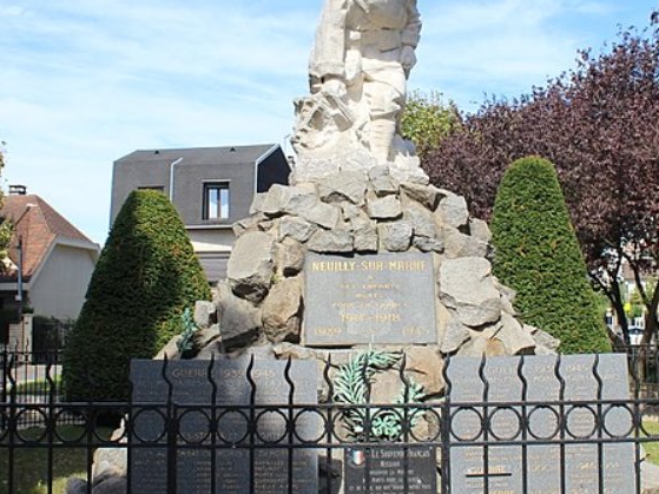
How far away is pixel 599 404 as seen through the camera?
4526 mm

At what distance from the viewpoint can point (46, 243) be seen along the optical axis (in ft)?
120

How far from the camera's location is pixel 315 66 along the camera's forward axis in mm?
10316

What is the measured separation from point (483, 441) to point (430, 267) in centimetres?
446

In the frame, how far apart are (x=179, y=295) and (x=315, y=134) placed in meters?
4.48

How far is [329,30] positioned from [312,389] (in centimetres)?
466

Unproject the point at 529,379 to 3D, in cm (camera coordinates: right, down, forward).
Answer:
(157, 103, 729)

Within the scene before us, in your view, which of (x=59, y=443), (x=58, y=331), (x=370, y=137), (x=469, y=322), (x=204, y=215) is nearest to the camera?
(x=59, y=443)

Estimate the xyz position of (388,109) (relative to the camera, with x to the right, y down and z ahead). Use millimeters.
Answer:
(662, -1550, 10406)

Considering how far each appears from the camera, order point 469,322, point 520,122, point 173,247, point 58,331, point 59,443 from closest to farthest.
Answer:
point 59,443 < point 469,322 < point 173,247 < point 520,122 < point 58,331

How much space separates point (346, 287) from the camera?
29.2ft

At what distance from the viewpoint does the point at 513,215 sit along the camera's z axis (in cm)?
1180

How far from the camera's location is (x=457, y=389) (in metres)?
7.10

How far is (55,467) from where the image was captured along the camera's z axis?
11.0 metres

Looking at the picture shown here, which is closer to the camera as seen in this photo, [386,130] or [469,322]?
[469,322]

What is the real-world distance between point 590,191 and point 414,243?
28.6 feet

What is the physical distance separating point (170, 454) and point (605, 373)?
13.2ft

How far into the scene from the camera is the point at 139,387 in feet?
23.5

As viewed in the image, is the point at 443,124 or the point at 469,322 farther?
the point at 443,124

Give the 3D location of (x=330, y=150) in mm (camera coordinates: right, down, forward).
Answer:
(14, -1069, 10255)

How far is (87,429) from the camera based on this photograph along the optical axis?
4639mm

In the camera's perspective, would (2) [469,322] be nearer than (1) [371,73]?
Yes

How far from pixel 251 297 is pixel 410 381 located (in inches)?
69.7
